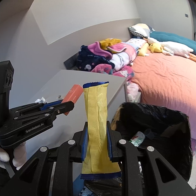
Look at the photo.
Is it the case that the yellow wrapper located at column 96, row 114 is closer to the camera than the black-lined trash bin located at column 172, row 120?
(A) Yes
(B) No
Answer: (A)
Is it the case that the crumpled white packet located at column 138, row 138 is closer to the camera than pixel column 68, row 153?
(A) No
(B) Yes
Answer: (A)
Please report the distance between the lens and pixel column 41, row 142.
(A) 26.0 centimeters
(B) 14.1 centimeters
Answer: (A)
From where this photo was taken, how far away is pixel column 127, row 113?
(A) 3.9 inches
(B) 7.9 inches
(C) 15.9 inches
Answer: (C)
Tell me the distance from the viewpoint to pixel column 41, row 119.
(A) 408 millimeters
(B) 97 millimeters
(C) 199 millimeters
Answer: (B)
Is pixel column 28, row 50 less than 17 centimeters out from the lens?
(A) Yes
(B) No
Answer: (B)
